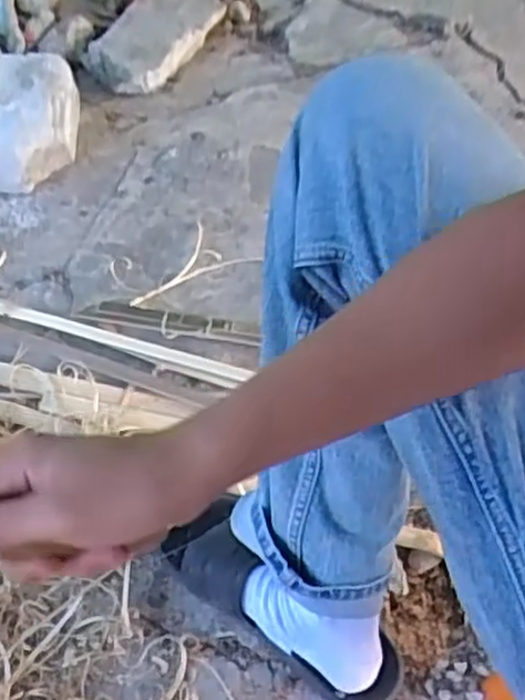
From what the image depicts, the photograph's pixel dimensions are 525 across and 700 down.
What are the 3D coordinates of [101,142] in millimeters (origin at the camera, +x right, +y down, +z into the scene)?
(-260, -321, 1283)

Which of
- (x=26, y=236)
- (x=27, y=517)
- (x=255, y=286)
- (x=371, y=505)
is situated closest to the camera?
(x=27, y=517)

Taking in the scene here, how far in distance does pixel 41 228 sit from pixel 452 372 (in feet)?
2.914

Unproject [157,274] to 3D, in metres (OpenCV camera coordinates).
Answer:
(-0.146, -0.099, 1.084)

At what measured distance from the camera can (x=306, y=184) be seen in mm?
520

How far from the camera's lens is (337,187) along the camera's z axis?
50.7 cm

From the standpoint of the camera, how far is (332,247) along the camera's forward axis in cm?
50.9

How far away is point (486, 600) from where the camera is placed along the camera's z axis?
465 millimetres

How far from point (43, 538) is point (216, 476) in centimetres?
8.5

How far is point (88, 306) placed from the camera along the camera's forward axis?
41.48 inches

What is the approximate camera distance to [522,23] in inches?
53.41

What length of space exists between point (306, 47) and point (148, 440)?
1.164 m

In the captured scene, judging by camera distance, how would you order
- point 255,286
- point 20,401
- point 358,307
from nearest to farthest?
point 358,307, point 20,401, point 255,286

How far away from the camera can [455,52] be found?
1.321m

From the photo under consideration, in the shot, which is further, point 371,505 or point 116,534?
point 371,505

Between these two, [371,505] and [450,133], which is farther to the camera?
[371,505]

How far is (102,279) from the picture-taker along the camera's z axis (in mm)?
1089

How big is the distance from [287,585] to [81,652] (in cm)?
25.8

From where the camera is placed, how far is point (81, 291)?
42.35 inches

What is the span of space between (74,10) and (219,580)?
1.125 m

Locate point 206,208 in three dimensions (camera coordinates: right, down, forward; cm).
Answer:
(-8.5, -19.5, 116.0)

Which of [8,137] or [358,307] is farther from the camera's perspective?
[8,137]

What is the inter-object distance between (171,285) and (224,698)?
21.86 inches
